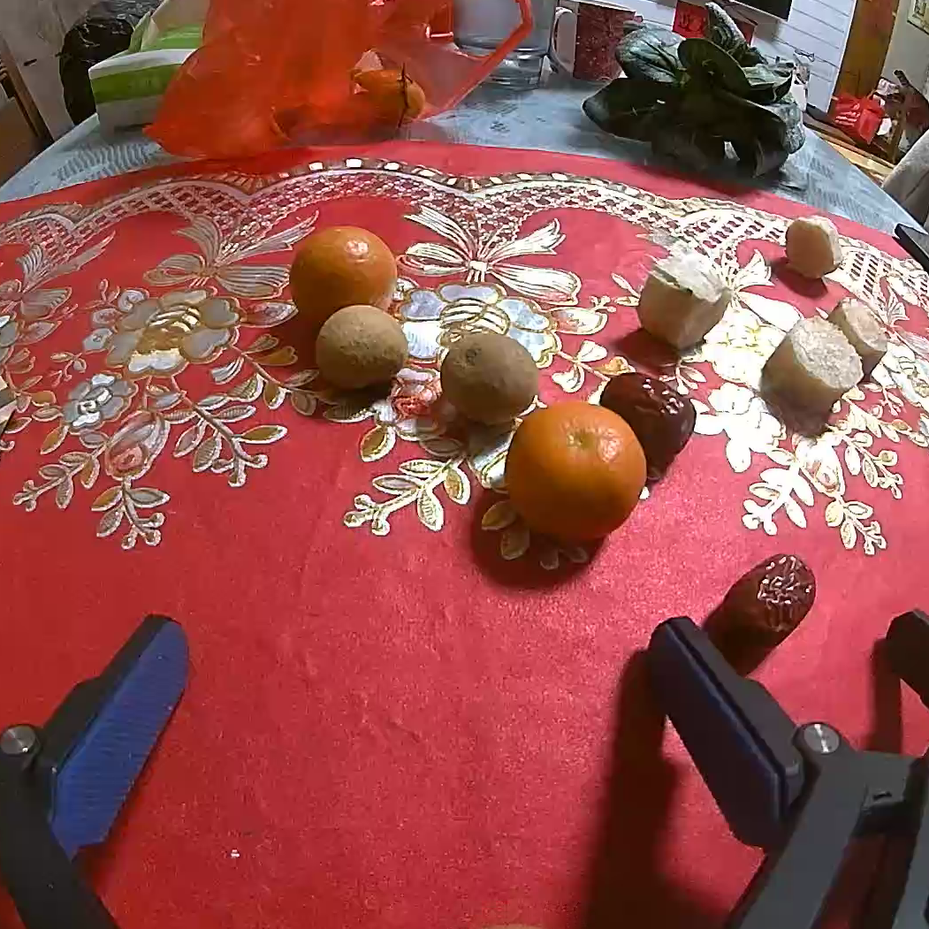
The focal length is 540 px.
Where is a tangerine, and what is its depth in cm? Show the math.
Pixel: (574, 472)
Endpoints: (510, 447), (639, 495)
Span in the image = √((639 − 510)² + (495 − 447)²) = 138 px
Physical span ≈ 3.1 cm
Depth = focal length × physical span ÷ span in the image = 540 × 3.1 ÷ 138 = 12.1 cm
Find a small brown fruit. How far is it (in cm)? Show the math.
Pixel: (363, 348)
Endpoints: (315, 357), (404, 335)
Span in the image = √((404 − 315)² + (357 − 335)²) = 92 px
Physical span ≈ 2.5 cm
Depth = focal length × physical span ÷ span in the image = 540 × 2.5 ÷ 92 = 14.7 cm
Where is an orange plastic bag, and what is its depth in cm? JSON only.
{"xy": [304, 37], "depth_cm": 20.8}
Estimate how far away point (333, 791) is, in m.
0.093
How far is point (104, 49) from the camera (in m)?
0.549
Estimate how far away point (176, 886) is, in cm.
7.8
